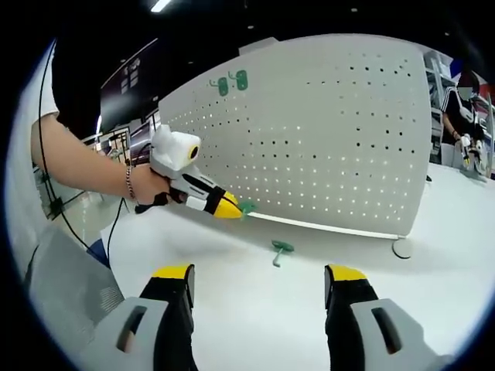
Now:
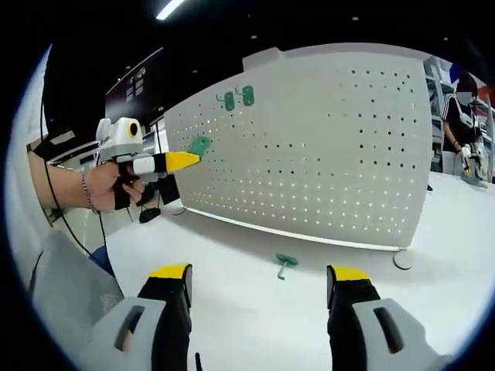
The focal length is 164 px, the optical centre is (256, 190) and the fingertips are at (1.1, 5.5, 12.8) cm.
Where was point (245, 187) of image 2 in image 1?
[240, 172]
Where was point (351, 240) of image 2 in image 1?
[348, 227]
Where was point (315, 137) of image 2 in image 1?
[310, 120]
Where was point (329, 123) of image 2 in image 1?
[324, 106]
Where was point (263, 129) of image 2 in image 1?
[257, 113]
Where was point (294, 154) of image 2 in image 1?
[288, 137]
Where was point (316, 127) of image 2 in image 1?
[311, 110]
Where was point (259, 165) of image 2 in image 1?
[253, 149]
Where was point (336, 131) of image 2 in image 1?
[332, 114]
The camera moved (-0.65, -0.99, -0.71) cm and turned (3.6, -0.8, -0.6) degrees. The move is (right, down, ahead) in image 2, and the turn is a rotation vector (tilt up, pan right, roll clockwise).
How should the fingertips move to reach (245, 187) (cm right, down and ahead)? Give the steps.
Same point in image 1: (240, 172)
Lens distortion: small
Corrected for the turn = (240, 172) rotated by (-3.6, 0.8, 0.6) degrees = (243, 182)
Shift in y = 182 - 187 = -5 px, too small to triangulate
Depth by eye ≈ 38.7 cm
Right of the camera ≈ -2.7 cm
Down from the camera ≈ -0.6 cm
Offset = (right, down, depth) - fingertips = (-2.7, -0.6, 38.7) - (1.1, 5.5, 12.8) = (-3.8, -6.1, 25.9) cm
Between the fingers? no
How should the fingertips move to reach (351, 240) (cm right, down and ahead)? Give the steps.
Same point in image 1: (348, 227)
Lens distortion: too large to triangulate
Depth by eye ≈ 28.8 cm
Right of the camera ≈ 19.6 cm
Down from the camera ≈ 10.6 cm
Offset = (right, down, depth) - fingertips = (19.6, 10.6, 28.8) - (1.1, 5.5, 12.8) = (18.5, 5.1, 16.0) cm
Between the fingers? no
